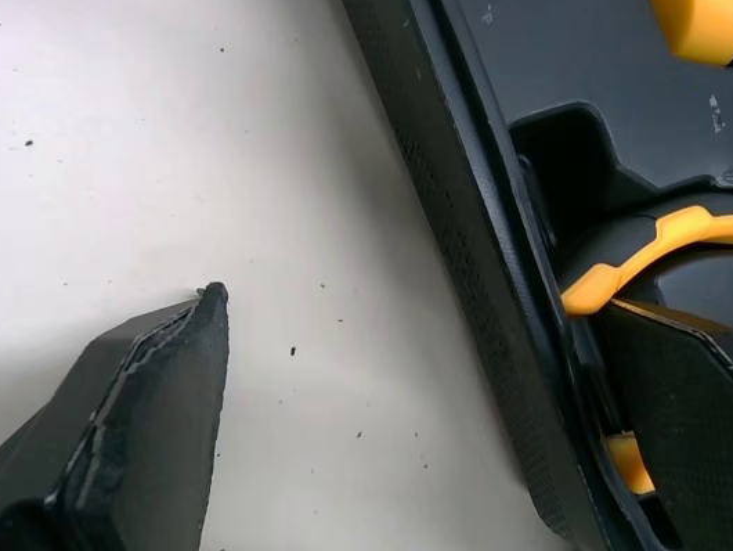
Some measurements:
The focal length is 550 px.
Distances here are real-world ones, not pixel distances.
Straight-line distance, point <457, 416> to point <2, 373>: 3.3 inches.
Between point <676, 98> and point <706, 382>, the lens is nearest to point <706, 382>.
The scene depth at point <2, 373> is 3.7 inches.
